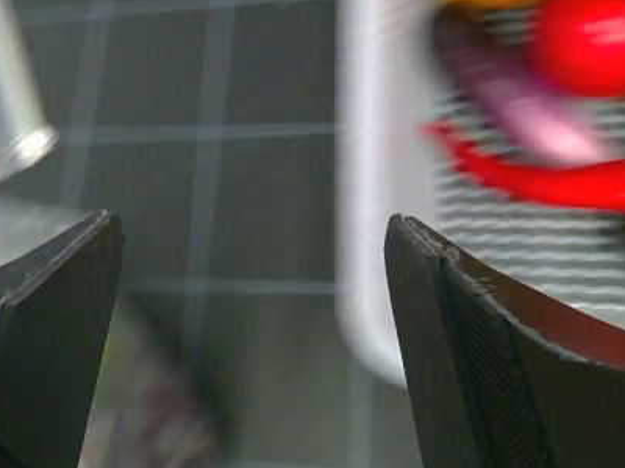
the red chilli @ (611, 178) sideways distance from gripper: Right by 18.2 cm
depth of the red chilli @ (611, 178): 31.1 cm
